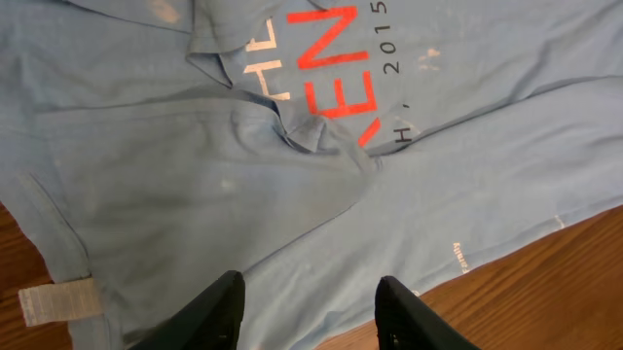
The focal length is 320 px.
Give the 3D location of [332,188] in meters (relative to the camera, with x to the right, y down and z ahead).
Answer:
(0.016, 0.010, 0.256)

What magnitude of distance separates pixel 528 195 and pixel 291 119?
0.251 metres

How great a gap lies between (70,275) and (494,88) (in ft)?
1.210

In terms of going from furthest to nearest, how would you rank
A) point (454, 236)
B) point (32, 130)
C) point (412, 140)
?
point (454, 236)
point (412, 140)
point (32, 130)

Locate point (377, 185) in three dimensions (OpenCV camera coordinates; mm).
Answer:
(54, 8, 265)

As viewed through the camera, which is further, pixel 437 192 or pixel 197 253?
pixel 437 192

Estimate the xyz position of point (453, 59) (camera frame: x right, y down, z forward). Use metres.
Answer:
(0.121, -0.100, 0.271)

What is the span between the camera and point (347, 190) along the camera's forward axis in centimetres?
25.9

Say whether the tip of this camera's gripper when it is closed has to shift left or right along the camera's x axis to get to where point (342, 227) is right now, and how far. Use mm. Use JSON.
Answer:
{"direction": "right", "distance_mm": 25}

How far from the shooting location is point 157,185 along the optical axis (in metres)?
0.221

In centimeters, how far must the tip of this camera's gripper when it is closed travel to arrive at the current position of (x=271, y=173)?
15.4

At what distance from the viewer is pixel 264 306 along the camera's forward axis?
0.250 meters

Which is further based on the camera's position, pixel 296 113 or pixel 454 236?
pixel 454 236

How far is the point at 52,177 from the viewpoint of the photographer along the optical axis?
20.2 cm

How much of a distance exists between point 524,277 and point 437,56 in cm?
24.6

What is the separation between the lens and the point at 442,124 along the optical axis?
27.7 cm

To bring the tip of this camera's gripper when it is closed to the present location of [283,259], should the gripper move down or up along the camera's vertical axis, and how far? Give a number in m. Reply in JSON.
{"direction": "down", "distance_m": 0.033}

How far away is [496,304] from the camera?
32.3 cm

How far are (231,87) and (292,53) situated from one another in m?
0.052

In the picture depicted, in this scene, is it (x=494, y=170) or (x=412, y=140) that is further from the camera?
(x=494, y=170)

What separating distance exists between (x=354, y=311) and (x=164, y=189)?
0.183 meters

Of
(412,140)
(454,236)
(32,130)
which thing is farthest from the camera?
(454,236)

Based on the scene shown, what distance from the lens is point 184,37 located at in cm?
21.3

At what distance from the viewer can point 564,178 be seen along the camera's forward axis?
324 millimetres

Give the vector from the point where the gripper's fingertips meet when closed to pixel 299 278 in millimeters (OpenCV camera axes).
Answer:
(-10, 50, 161)

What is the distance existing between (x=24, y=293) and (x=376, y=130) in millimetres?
274

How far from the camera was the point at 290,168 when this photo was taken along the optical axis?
0.245 metres
